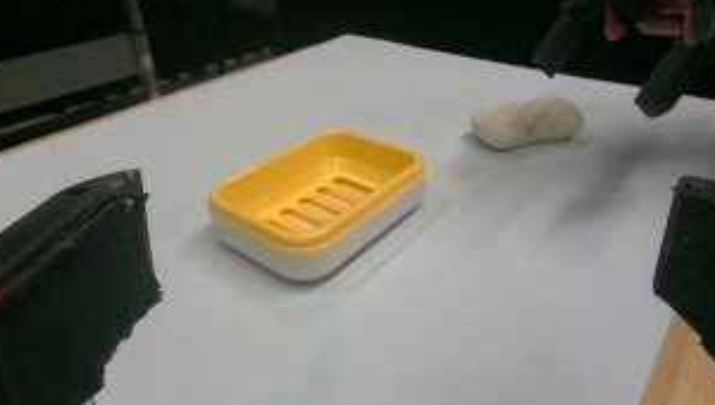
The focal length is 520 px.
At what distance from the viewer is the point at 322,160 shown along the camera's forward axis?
0.387 m

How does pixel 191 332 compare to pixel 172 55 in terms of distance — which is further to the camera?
pixel 172 55

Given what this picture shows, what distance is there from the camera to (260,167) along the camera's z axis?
346mm

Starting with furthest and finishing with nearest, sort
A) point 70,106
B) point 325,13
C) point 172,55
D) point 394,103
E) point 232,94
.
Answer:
point 172,55
point 70,106
point 325,13
point 232,94
point 394,103

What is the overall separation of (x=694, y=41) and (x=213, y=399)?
309 millimetres

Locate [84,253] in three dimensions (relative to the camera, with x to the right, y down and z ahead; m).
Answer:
(-0.038, 0.007, 0.072)

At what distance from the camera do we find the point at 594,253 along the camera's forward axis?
318mm

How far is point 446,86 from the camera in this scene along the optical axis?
0.572 m

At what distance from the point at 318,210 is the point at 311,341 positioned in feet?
0.336

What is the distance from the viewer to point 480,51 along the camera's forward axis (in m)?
0.866

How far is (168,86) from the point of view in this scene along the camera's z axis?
2268 mm

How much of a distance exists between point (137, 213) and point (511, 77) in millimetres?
568

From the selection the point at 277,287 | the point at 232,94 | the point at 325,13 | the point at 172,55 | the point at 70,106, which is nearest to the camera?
the point at 277,287

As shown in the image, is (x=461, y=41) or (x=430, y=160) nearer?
(x=430, y=160)

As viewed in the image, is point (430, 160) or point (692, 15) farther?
point (430, 160)

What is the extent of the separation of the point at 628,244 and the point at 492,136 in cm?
14.0

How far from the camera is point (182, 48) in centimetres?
225.7

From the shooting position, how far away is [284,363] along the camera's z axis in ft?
0.832

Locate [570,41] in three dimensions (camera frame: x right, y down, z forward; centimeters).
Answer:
(14.9, -11.2, 35.5)

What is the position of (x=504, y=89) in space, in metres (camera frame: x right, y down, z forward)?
(0.159, -0.123, 0.558)

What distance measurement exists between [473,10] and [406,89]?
374 mm

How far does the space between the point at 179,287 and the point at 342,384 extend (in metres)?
0.118

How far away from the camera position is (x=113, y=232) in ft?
0.259
